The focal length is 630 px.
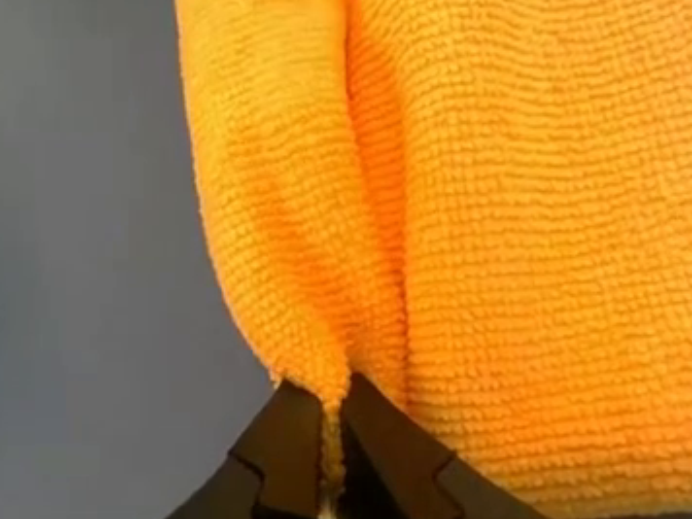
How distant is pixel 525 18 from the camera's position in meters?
0.110

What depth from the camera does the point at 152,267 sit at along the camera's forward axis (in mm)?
117

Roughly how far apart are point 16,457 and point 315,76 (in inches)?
3.71

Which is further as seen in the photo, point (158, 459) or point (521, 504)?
point (158, 459)

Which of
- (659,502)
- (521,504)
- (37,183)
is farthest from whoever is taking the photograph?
(37,183)

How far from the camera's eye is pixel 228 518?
0.058m

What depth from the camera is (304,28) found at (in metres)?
0.115

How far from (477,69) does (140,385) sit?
0.080 meters

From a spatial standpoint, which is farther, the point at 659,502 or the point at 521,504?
the point at 659,502

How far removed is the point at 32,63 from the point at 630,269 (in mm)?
131

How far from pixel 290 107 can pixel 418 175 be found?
2.4 centimetres

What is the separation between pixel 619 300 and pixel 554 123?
2.9 centimetres

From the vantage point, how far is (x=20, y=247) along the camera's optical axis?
0.130 metres

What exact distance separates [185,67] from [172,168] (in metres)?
0.019

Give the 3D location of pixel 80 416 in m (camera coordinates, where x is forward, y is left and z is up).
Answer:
(0.115, 0.051, -0.030)

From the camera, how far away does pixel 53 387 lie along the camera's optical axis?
11.9 cm

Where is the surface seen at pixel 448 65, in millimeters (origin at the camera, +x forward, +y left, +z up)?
(109, -16, 32)

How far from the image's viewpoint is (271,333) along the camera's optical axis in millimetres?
96

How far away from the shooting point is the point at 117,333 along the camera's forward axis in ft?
0.380

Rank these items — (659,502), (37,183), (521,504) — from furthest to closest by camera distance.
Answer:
(37,183), (659,502), (521,504)

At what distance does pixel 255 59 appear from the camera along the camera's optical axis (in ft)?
0.365

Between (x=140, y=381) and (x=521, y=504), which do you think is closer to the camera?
(x=521, y=504)

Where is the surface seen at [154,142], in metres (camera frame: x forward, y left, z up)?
(0.123, 0.038, 0.023)
